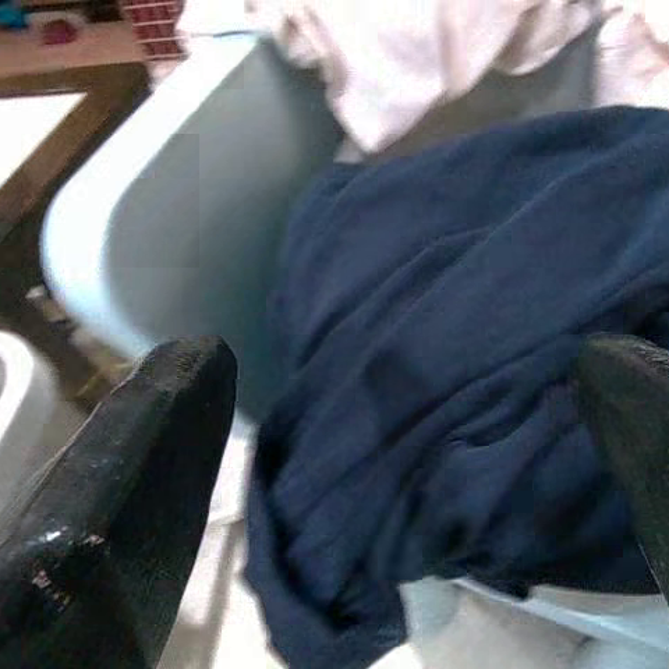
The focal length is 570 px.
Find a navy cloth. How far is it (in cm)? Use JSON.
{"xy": [450, 272], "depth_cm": 18.3}
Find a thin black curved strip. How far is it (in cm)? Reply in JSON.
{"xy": [75, 584], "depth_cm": 5.6}
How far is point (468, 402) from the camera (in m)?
0.161
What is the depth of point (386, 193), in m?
0.213
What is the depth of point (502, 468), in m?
0.150
